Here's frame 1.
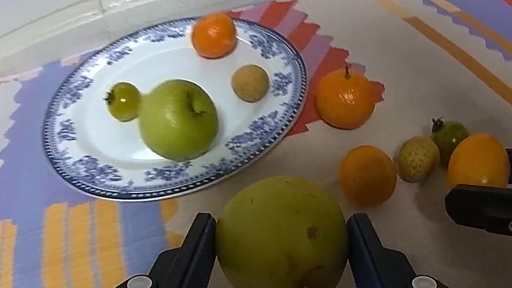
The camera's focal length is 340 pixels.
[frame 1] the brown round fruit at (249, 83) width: 2.7 cm.
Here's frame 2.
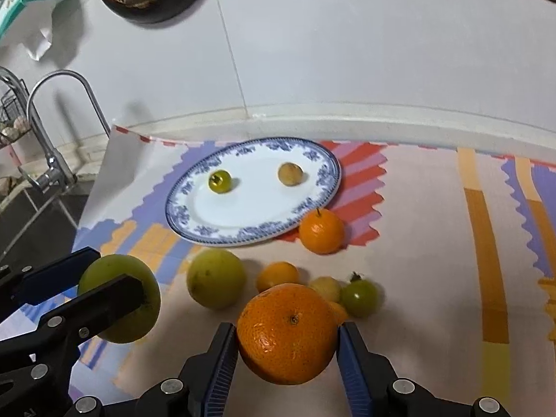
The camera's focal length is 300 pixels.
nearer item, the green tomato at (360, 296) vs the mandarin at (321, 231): The green tomato.
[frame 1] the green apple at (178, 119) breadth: 4.8 cm.
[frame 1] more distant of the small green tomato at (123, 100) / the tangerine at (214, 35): The tangerine.
